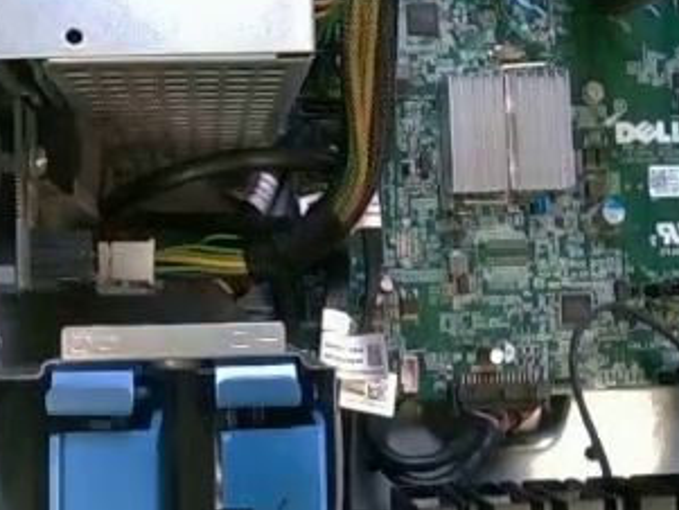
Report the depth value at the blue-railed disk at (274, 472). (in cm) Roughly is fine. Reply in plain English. The depth of the blue-railed disk at (274, 472) is 18 centimetres.
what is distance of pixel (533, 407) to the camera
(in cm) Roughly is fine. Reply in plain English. Pixel (533, 407) is at a depth of 32 centimetres.
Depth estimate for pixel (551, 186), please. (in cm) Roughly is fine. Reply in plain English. Looking through the camera, pixel (551, 186) is about 32 centimetres away.
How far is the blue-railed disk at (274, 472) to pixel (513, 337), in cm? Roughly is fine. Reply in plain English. The distance of the blue-railed disk at (274, 472) from pixel (513, 337) is about 17 centimetres.
